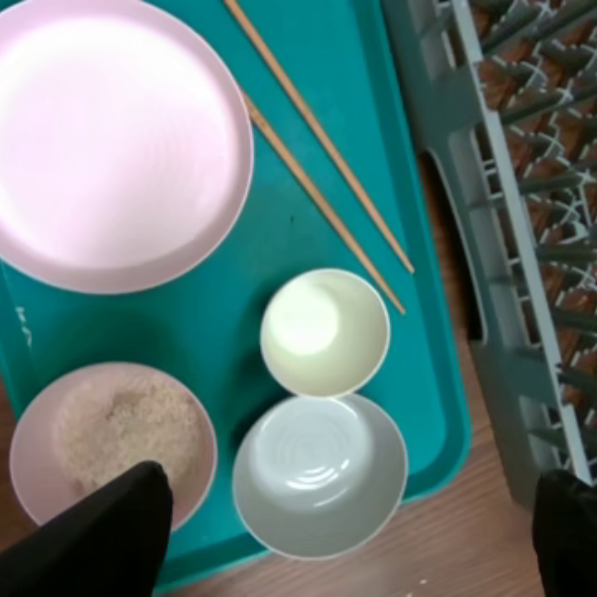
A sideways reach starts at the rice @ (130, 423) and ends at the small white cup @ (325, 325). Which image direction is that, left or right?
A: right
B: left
A
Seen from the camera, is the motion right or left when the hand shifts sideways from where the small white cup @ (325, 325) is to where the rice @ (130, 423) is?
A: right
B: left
B
